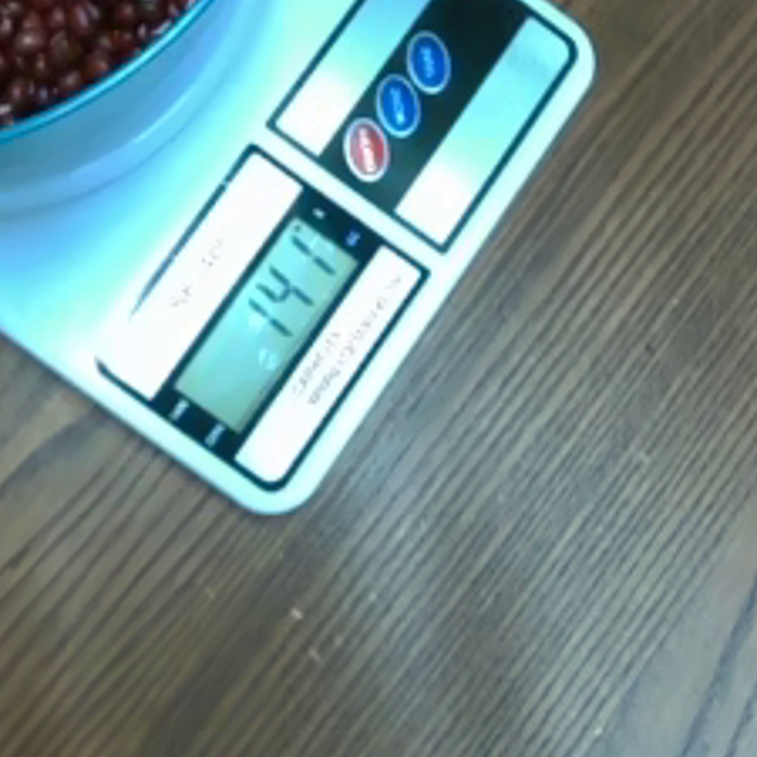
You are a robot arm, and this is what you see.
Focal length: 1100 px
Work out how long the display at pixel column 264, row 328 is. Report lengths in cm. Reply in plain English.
From one end to the other, the display at pixel column 264, row 328 is roughly 5.0 cm.

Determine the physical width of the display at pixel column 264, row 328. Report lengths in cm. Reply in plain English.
Width-wise, the display at pixel column 264, row 328 comes in at 2.2 cm.

